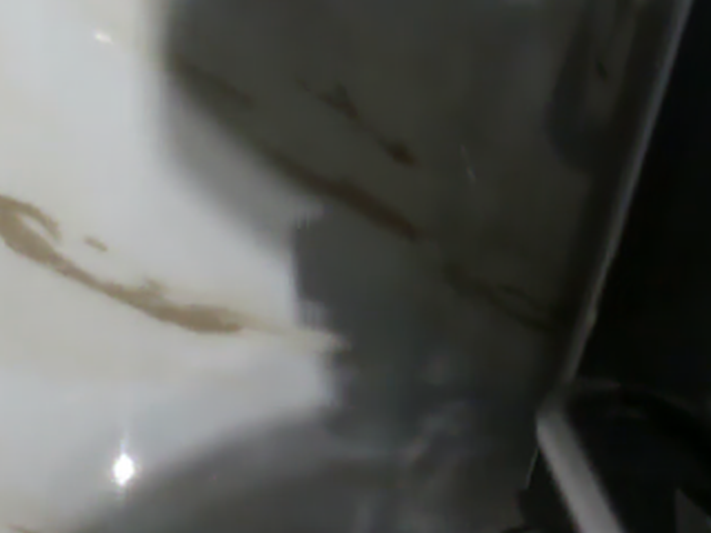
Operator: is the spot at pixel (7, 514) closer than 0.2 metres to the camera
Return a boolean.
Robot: false
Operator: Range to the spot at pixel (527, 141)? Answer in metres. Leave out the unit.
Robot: 0.355
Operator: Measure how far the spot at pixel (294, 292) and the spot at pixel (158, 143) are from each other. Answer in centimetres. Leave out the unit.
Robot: 7.3
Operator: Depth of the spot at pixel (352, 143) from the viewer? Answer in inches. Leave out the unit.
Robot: 13.7
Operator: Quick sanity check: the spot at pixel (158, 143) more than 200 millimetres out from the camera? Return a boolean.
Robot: true
